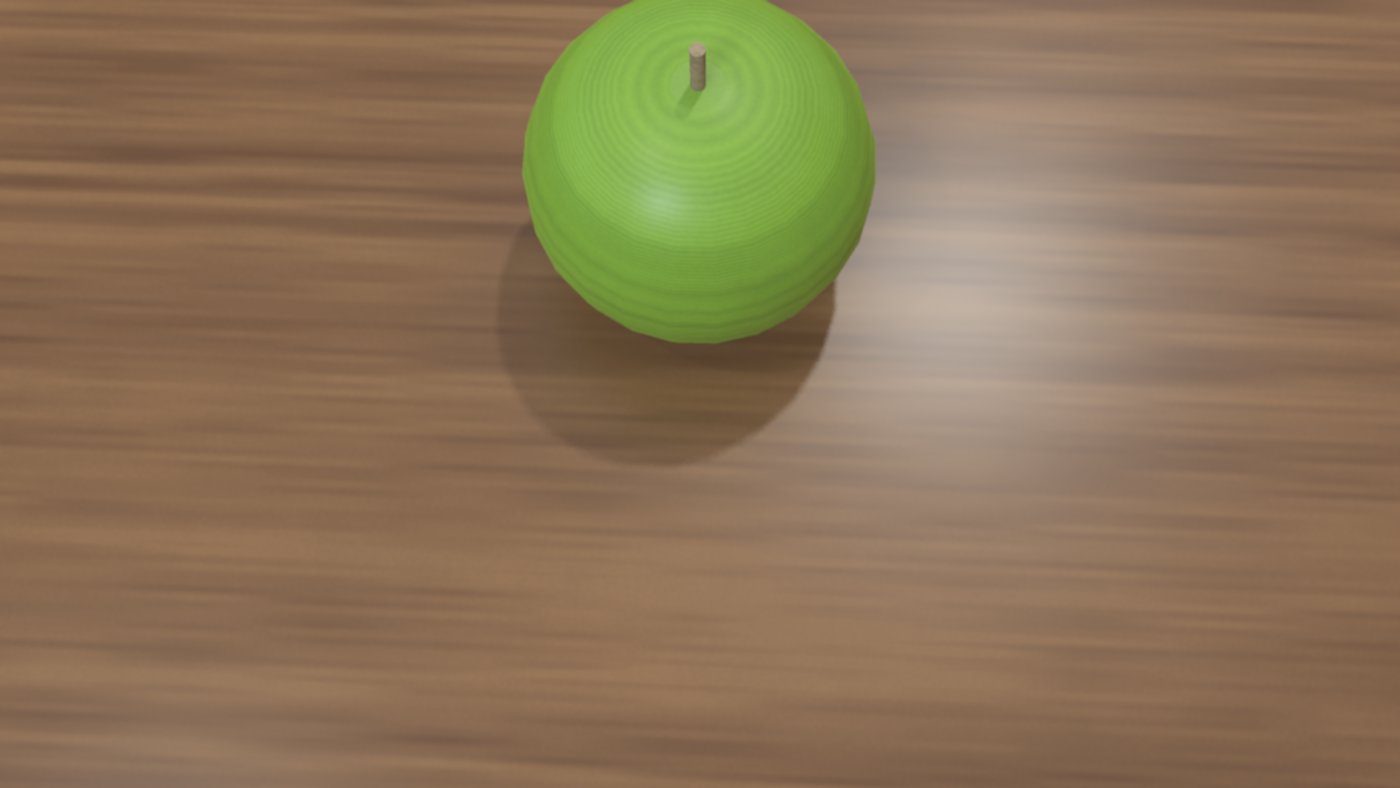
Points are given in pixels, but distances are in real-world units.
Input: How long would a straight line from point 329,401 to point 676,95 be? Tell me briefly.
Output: Estimated: 91 mm.
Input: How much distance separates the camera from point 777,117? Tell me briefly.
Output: About 240 mm.
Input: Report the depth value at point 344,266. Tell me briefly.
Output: Somewhere near 291 mm.
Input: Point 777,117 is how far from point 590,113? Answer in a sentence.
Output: My estimate is 29 mm.
